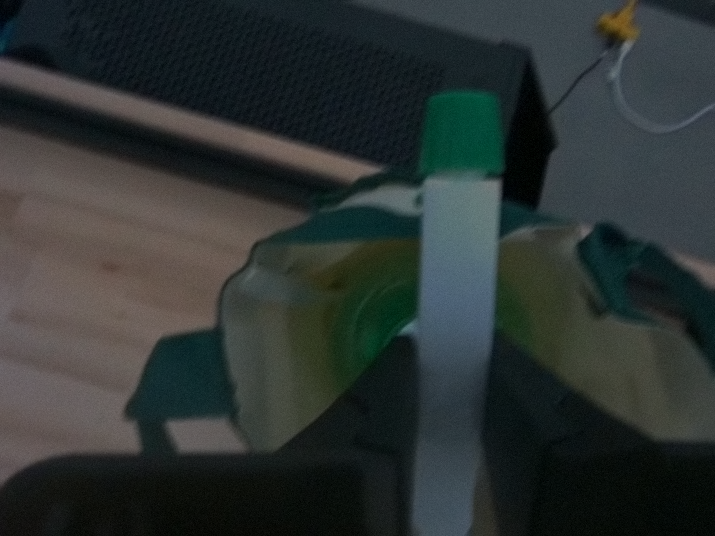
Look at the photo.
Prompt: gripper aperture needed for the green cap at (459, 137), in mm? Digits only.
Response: 15

